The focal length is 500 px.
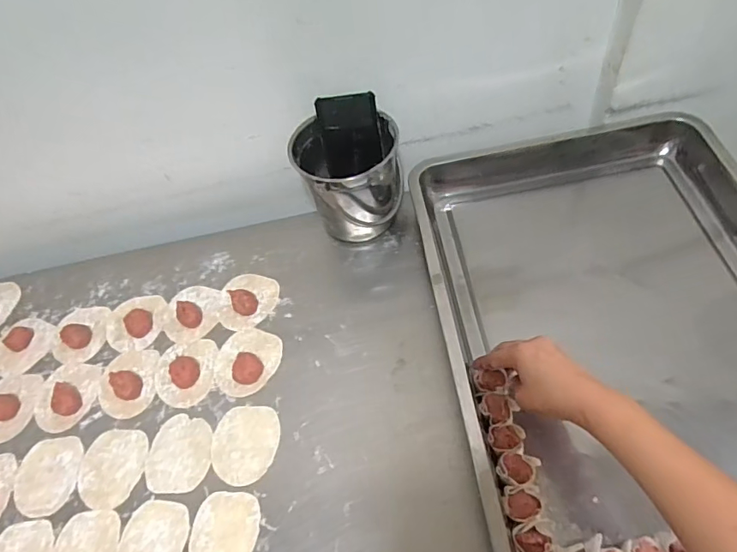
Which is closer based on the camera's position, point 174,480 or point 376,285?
point 174,480

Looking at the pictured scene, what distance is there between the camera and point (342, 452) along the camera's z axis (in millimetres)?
526

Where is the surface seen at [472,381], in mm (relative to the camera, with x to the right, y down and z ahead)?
(108, 109, 517)

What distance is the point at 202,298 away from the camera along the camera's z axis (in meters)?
0.662

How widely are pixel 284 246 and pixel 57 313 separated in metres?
0.318

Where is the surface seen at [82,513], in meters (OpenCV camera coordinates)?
(-0.304, 0.253, 0.531)

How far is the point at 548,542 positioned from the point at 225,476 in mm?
320

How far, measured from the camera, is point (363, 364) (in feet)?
1.900

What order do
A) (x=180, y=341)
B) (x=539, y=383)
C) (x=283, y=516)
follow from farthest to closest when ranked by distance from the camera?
1. (x=180, y=341)
2. (x=283, y=516)
3. (x=539, y=383)

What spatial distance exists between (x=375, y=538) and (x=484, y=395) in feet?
0.566

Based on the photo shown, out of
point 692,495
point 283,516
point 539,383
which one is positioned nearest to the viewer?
point 692,495

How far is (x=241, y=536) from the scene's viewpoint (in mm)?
493

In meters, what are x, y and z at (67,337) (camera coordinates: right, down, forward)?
(-0.386, 0.078, 0.639)

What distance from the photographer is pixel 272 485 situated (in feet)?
1.689

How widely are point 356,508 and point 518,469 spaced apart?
0.531 ft

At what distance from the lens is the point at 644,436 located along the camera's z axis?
14.59 inches

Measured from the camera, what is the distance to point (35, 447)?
22.56 inches

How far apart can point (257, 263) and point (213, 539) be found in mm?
335

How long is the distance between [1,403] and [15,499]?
0.424 ft

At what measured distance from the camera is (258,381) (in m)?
0.575

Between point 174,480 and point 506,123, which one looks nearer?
point 174,480

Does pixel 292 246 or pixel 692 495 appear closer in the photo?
pixel 692 495

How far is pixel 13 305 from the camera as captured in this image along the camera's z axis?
694 mm
